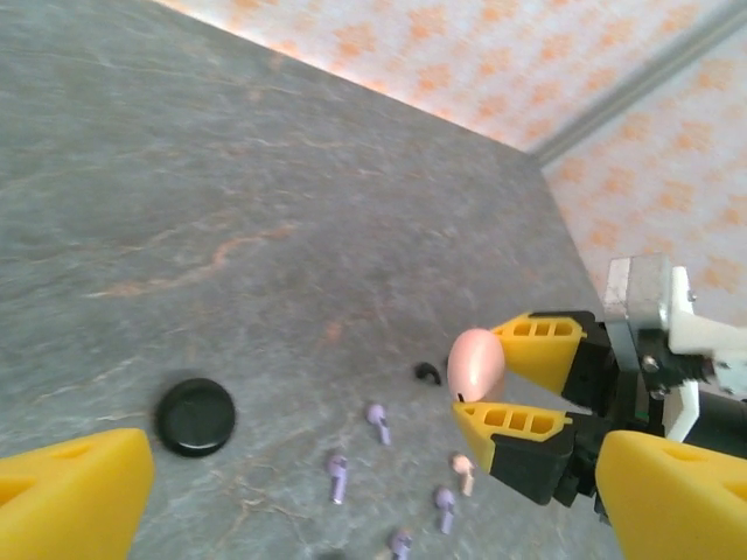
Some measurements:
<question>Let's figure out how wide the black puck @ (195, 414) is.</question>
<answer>4.7cm</answer>
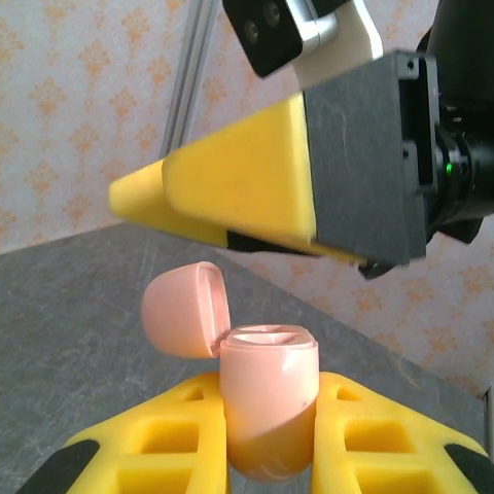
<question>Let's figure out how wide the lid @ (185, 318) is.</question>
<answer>1.9cm</answer>
